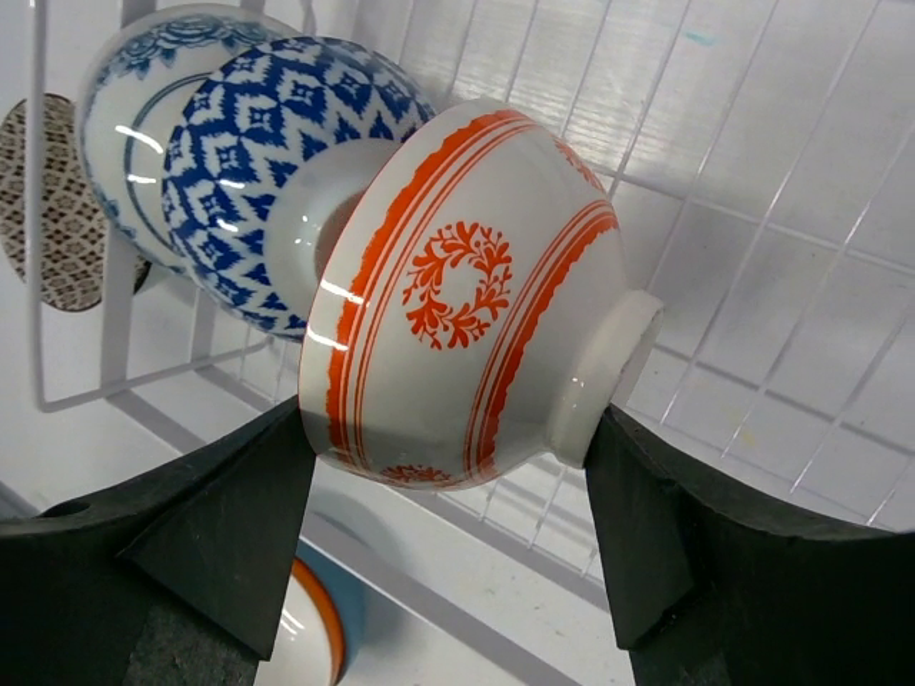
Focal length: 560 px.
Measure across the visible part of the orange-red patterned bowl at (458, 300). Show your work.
Real size ~ 9.2 cm
Opposite edges: (387, 485), (574, 152)
Apparent size = sqrt((574 - 387)**2 + (485 - 152)**2) = 382 px
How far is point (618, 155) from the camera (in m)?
0.250
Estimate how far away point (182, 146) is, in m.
0.181
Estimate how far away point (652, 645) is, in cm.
9.3
